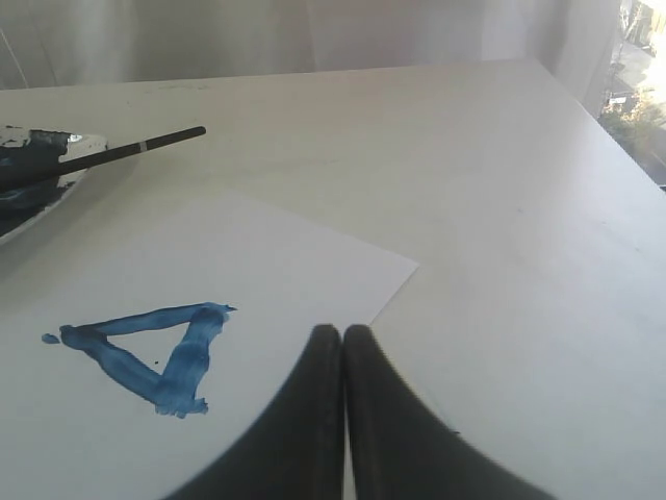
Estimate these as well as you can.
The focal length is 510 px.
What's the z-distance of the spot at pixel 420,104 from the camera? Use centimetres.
60.4
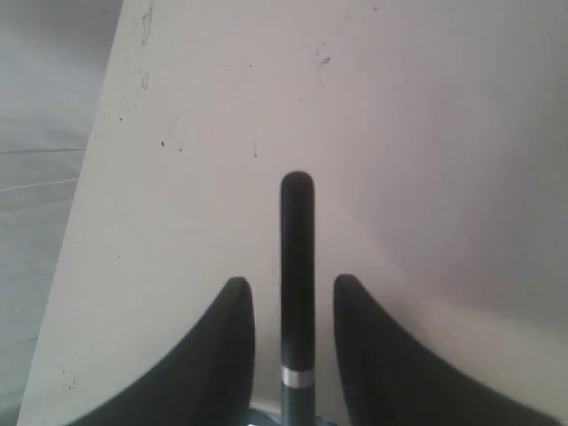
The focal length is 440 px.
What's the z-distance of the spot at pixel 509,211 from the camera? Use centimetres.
11.1
